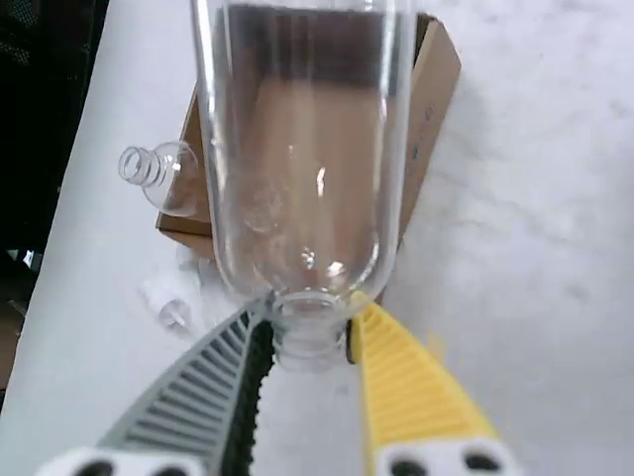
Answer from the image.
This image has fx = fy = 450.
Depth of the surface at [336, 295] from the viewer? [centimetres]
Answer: 12.4 centimetres
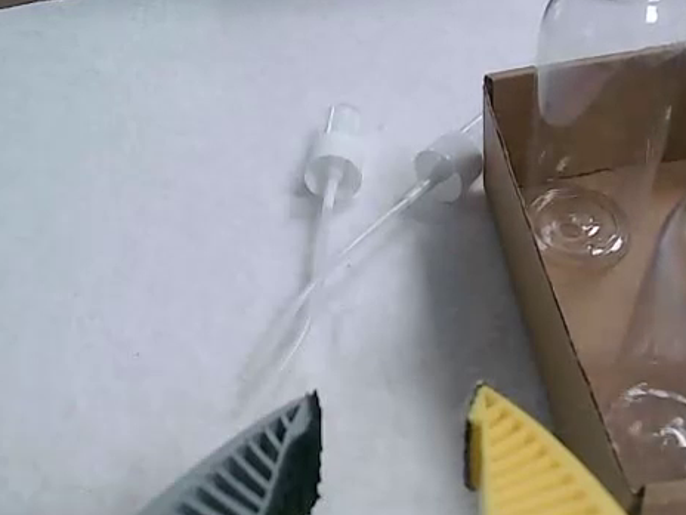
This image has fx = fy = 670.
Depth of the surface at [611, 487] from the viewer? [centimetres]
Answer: 14.8 centimetres
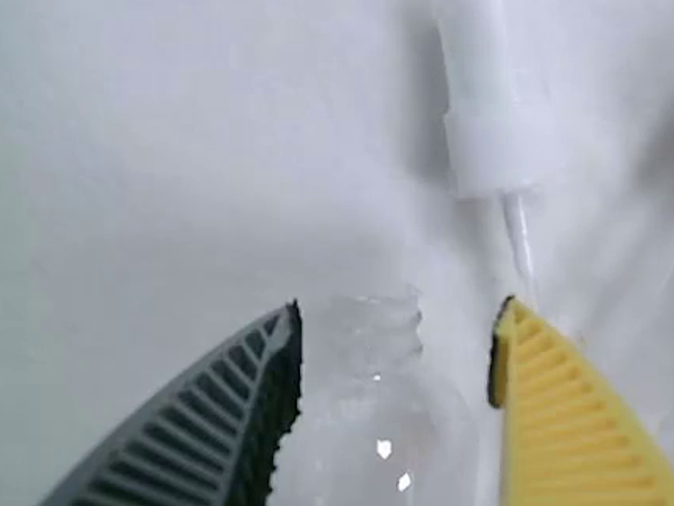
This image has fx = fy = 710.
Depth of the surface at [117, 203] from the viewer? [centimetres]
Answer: 14.9 centimetres
